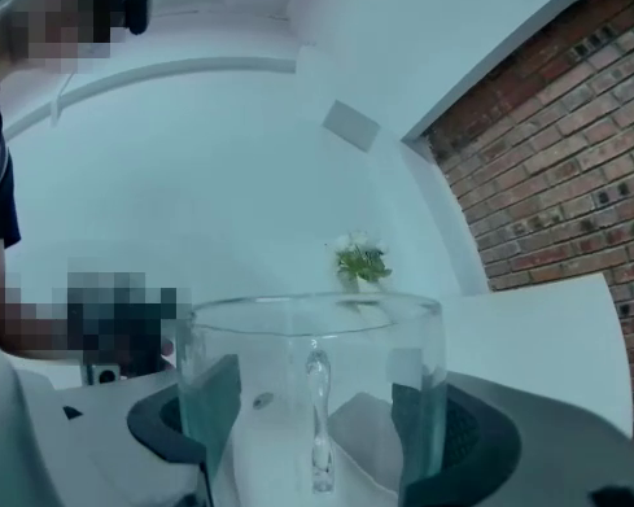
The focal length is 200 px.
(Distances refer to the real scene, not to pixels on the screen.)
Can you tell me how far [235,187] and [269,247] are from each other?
22.1cm

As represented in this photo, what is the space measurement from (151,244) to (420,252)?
88.2 cm

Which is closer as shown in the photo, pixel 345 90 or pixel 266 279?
pixel 266 279

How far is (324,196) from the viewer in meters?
0.675

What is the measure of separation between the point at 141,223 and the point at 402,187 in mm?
875

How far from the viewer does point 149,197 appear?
0.464 m

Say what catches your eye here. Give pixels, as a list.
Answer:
- clear glass cup [291,475]

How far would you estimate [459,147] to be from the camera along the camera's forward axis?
611 mm

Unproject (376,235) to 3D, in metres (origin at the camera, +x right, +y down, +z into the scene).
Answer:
(0.221, -0.068, 0.708)

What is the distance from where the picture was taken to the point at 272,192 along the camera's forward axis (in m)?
0.611

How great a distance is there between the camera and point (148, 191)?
1.531 ft

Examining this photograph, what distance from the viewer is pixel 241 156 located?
60.9cm

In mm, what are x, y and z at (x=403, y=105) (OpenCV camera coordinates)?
(336, -576, 625)

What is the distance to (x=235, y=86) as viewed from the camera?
2.286 feet

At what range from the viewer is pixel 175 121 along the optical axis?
1.824ft

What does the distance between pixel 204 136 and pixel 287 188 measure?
361mm

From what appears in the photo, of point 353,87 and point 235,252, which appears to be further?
point 353,87

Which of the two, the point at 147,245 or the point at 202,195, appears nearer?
the point at 147,245
